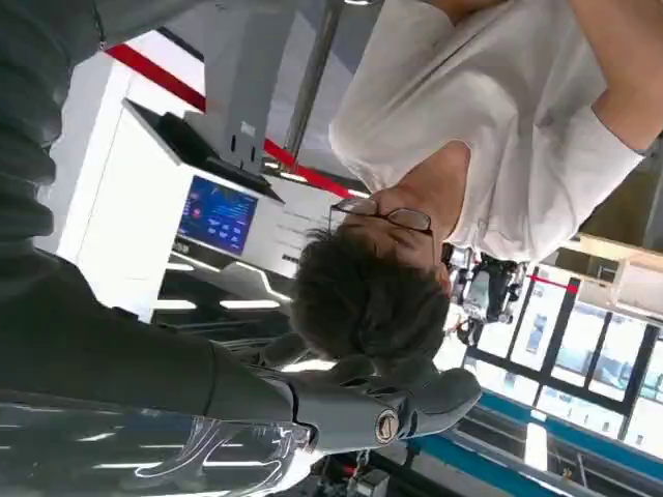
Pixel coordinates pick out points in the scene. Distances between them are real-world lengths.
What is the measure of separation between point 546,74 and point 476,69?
0.090 meters

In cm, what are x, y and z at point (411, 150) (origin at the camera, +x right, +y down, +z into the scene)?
(11.1, -13.5, 61.4)

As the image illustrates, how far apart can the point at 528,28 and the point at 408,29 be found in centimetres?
16.1

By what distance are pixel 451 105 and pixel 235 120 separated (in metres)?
0.884

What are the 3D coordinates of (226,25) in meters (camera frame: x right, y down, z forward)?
(-0.306, -0.653, 1.327)

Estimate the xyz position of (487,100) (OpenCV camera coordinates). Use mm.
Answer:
(205, -194, 576)

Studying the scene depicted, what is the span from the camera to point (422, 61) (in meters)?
0.625

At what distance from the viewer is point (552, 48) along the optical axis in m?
0.562

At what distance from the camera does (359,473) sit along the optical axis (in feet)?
6.182

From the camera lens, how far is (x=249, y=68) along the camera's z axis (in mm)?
1351

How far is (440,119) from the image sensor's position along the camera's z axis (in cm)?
59.7

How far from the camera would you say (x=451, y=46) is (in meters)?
0.599

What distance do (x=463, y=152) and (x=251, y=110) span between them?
3.125 feet

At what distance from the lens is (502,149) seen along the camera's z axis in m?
0.581

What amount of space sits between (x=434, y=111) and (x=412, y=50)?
0.102 m

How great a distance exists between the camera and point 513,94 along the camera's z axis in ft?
1.875

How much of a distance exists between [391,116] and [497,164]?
6.26 inches

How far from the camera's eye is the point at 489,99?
1.887 ft
